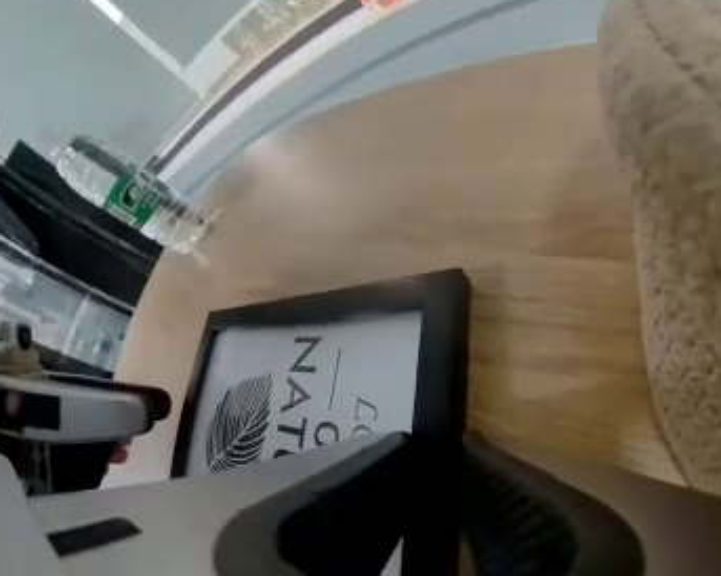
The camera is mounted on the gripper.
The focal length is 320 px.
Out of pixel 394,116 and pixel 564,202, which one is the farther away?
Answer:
pixel 394,116
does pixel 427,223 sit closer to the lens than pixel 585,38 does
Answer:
yes
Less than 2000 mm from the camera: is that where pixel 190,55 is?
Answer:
yes
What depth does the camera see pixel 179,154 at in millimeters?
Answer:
1568 mm
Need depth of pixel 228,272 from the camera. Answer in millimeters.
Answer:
294 mm
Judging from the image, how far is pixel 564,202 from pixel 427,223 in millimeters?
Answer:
69 mm
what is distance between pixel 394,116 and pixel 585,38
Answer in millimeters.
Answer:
902 mm
